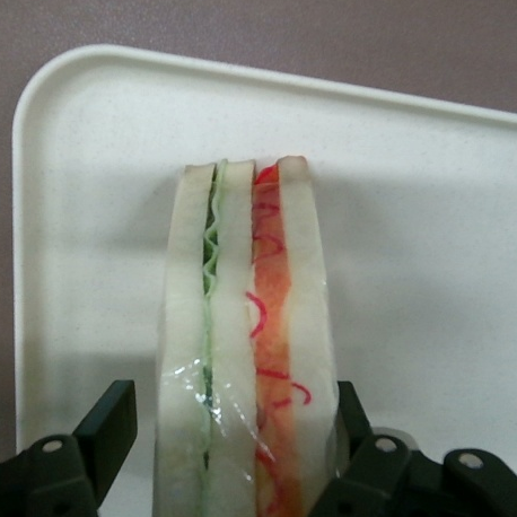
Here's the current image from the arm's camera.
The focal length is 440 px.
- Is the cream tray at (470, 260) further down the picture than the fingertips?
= no
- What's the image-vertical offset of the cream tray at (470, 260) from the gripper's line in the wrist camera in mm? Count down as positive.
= -46
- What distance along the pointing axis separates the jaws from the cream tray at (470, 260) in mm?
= 32
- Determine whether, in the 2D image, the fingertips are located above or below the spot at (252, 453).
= above
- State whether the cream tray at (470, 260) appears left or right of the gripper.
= right
